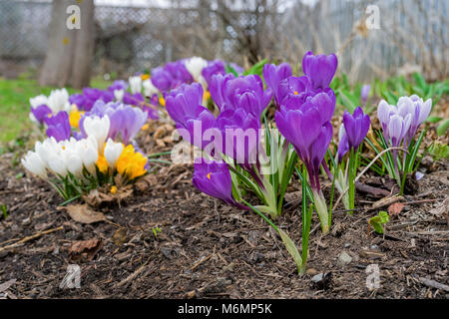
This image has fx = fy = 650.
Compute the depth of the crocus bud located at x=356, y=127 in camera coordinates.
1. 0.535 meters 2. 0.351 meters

1.

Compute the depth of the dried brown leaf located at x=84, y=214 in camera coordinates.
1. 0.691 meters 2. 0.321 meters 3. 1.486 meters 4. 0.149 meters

1.

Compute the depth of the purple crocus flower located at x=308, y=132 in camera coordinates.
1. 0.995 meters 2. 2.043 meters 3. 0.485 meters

3.

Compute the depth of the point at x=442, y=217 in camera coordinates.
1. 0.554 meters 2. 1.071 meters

1.

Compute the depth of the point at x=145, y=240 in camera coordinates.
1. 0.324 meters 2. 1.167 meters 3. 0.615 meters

3.

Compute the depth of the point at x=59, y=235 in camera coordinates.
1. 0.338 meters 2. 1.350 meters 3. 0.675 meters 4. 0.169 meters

3.

